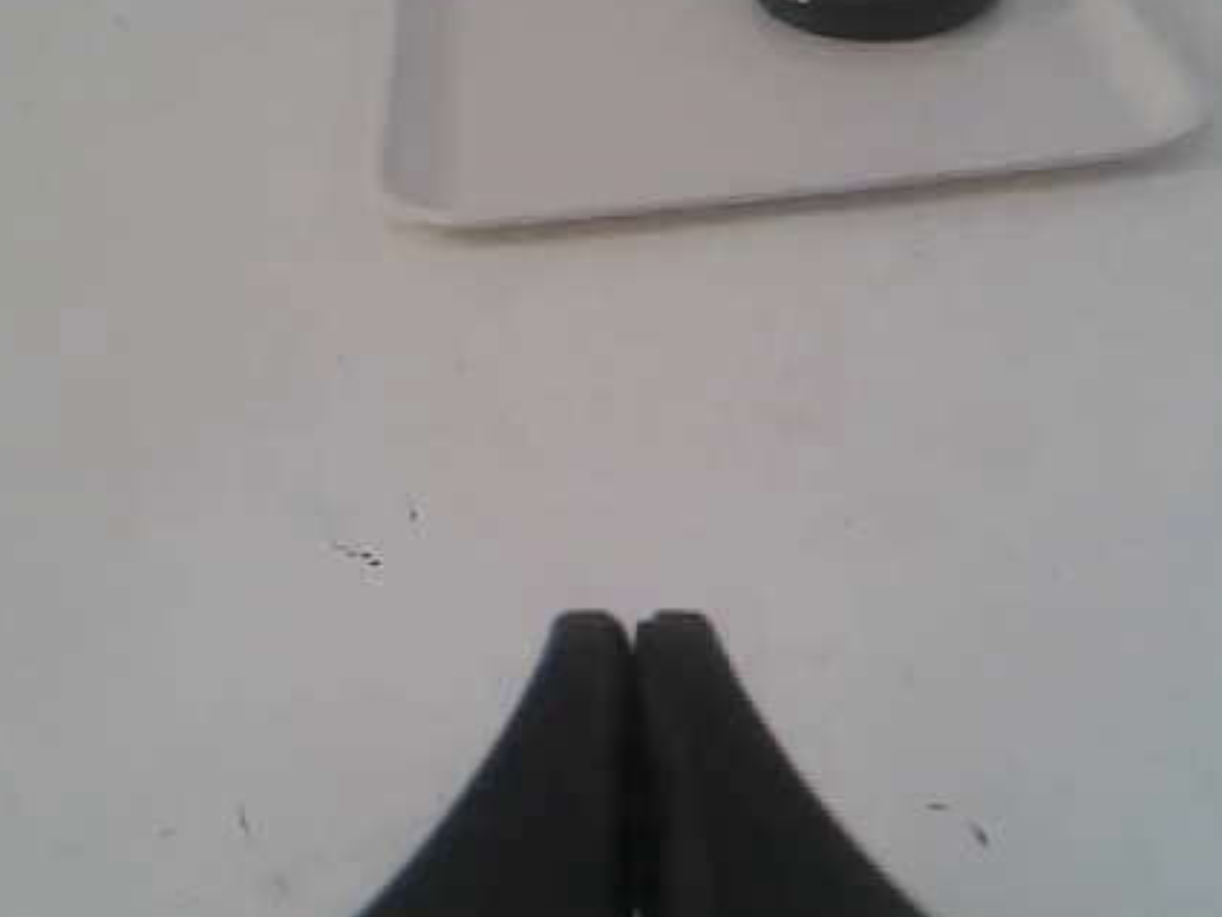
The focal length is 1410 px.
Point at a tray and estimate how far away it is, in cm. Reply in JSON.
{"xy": [615, 85], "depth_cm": 48.6}
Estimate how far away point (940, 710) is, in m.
0.291
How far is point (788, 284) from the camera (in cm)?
40.0
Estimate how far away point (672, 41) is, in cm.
50.5
